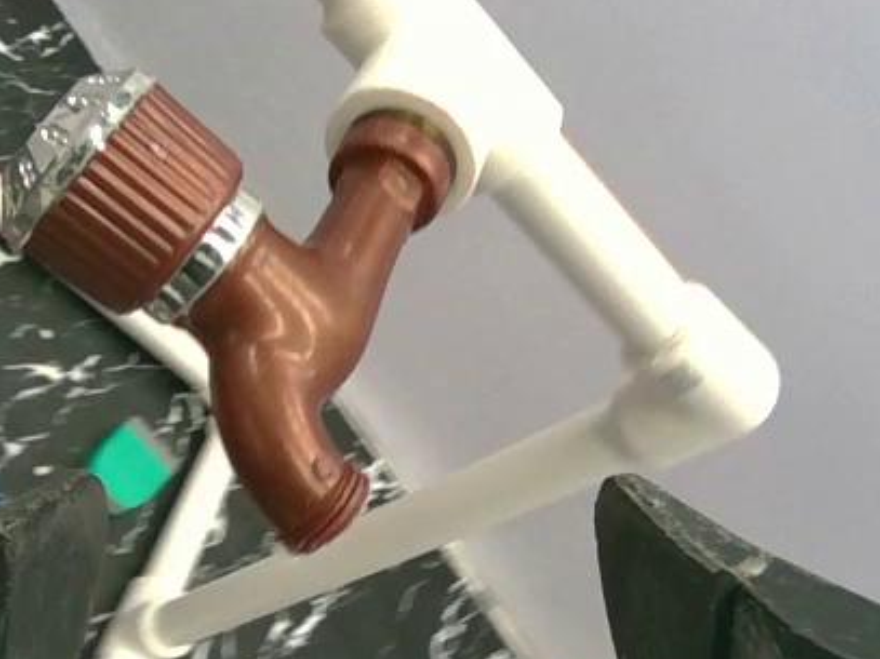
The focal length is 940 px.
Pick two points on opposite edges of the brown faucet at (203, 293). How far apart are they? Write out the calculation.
Physical span ≈ 6.6 cm
Edges: (26, 246), (369, 337)
Span in the image = sqrt((369 - 26)^2 + (337 - 246)^2) = 355 px
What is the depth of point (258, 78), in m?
0.69
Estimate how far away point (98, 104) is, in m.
0.15
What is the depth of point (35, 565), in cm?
11.9
